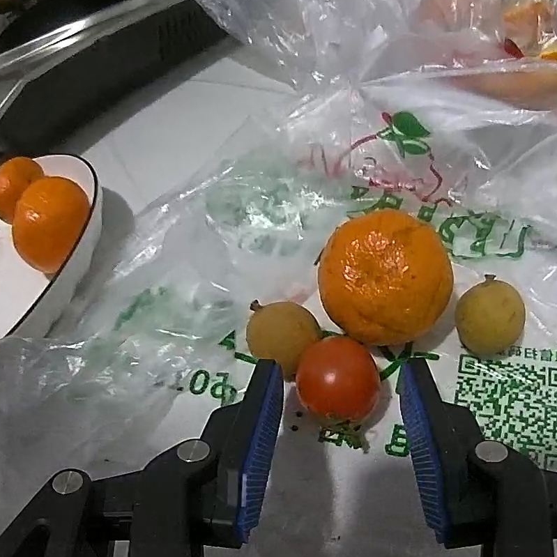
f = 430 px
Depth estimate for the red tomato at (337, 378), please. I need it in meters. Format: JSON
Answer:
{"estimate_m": 0.12}
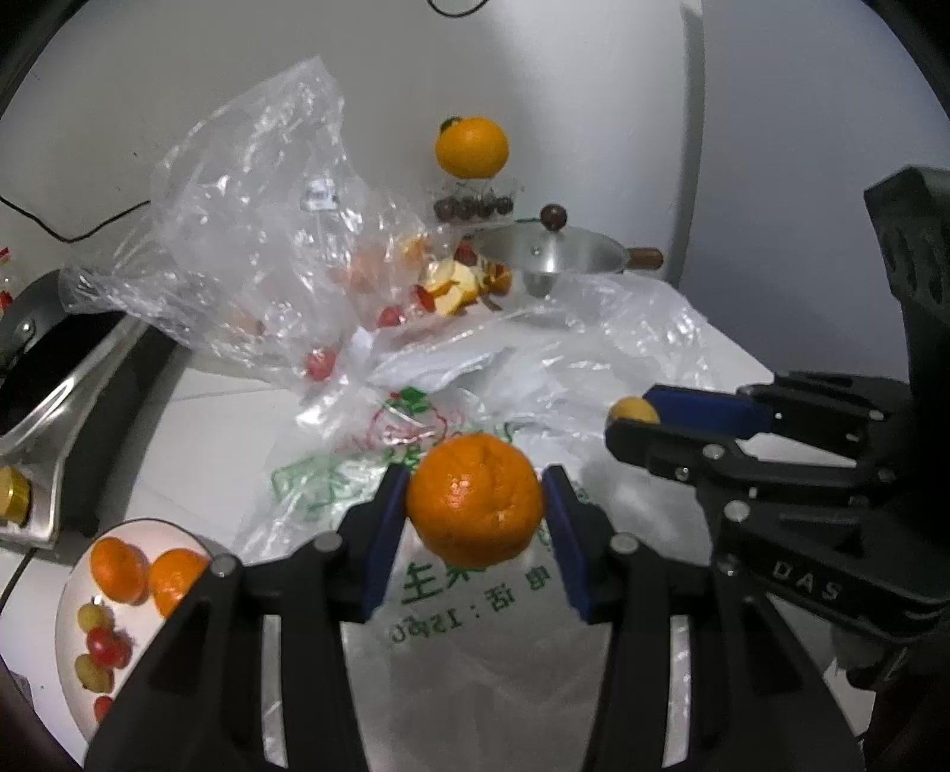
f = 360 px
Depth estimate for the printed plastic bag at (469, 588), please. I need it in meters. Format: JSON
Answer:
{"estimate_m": 0.16}
